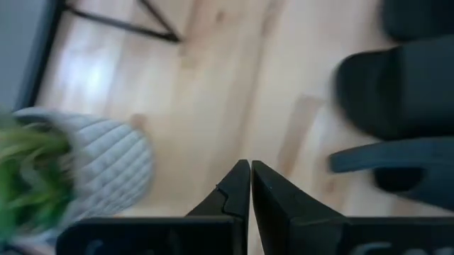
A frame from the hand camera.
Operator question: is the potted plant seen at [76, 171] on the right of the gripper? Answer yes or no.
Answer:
no
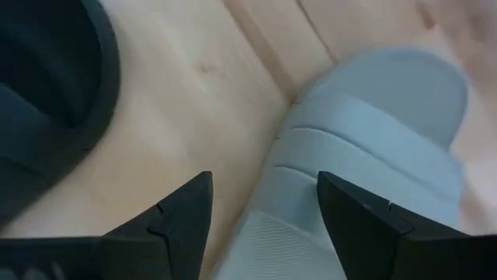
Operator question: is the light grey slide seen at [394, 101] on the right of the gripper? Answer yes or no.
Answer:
yes
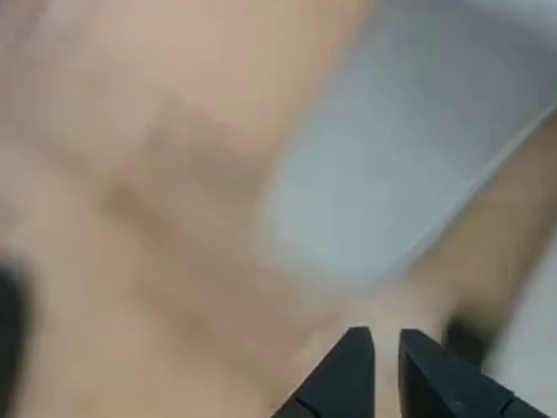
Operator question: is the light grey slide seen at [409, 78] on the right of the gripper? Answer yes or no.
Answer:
yes
